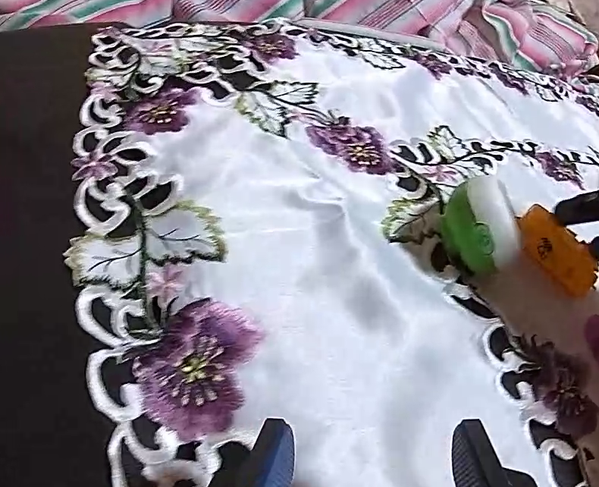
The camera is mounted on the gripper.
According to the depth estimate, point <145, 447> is 158 mm from the camera.
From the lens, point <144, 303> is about 203 mm away.
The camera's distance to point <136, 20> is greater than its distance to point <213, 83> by 206 mm.
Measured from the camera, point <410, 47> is 498 mm away.
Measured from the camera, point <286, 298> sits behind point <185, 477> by 64 mm.
